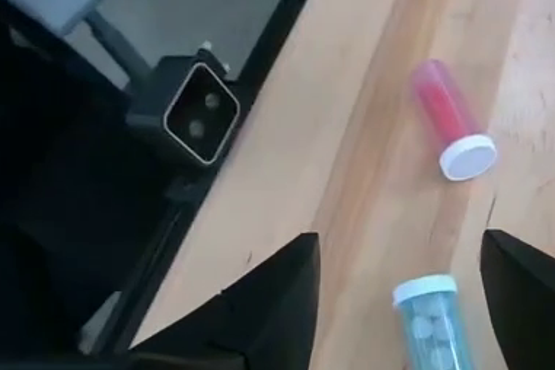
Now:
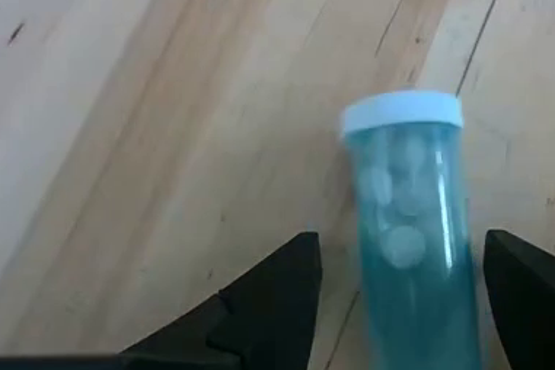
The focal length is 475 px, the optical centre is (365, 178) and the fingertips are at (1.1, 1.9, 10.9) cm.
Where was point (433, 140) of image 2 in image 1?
[439, 301]
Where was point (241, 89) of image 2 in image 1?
[357, 276]
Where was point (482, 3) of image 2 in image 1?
[487, 204]
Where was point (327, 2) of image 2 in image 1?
[398, 220]
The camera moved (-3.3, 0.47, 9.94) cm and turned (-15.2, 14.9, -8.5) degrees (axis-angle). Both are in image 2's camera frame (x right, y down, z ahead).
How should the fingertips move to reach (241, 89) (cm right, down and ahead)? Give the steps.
Same point in image 1: (357, 276)
Lens distortion: small
Without the rotation = (357, 276) rotated by (15.2, -14.9, 8.5) degrees = (226, 138)
Shift in y = 138 - 89 = 49 px
Pixels from centre = 138 - 178 = -40 px
Depth = (focal length * move down - pixels from centre * move ahead) / shift = (475 * 0.47 - (-40) * 9.94) / 49 = (223.25 - (-397.6)) / 49 = 620.85 / 49 = 12.7 cm
Right of the camera = (x - centre x) * depth / focal length = (241 - 365) * 12.7 / 475 = -3.3 cm
Down from the camera = (y - centre y) * depth / focal length = (89 - 178) * 12.7 / 475 = -2.4 cm
Offset = (right, down, depth) - fingertips = (-3.3, -2.4, 12.7) - (1.1, 1.9, 10.9) = (-4.4, -4.3, 1.8) cm
Between the fingers? no
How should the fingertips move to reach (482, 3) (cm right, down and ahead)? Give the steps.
Same point in image 1: (487, 204)
Lens distortion: small
Without the rotation = (487, 204) rotated by (15.2, -14.9, 8.5) degrees = (366, 86)
Shift in x = 366 - 482 = -116 px
Pixels from centre = 366 - 365 = 1 px
Depth = (focal length * move right - pixels from centre * move ahead) / shift = (475 * (-3.3) - 1 * 9.94) / (-116) = (-1567.5 - 9.94) / (-116) = -1577.44 / (-116) = 13.6 cm
Right of the camera = (x - centre x) * depth / focal length = (482 - 365) * 13.6 / 475 = 3.3 cm
Down from the camera = (y - centre y) * depth / focal length = (3 - 178) * 13.6 / 475 = -5.0 cm
Offset = (right, down, depth) - fingertips = (3.3, -5.0, 13.6) - (1.1, 1.9, 10.9) = (2.2, -6.9, 2.7) cm
Between the fingers? no
